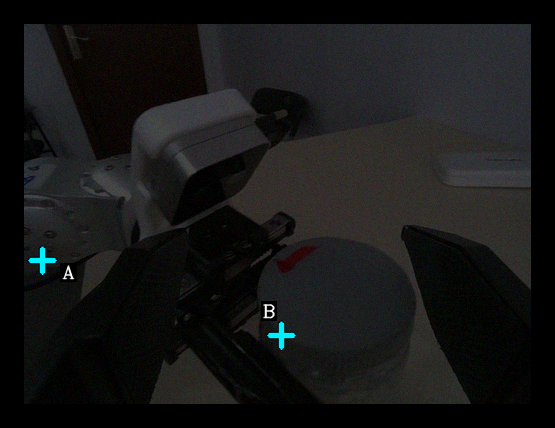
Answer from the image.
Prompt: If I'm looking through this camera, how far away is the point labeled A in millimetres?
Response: roughly 188 millimeters

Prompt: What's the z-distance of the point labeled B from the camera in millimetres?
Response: roughly 91 millimeters

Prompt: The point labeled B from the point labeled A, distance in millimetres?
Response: roughly 173 millimeters

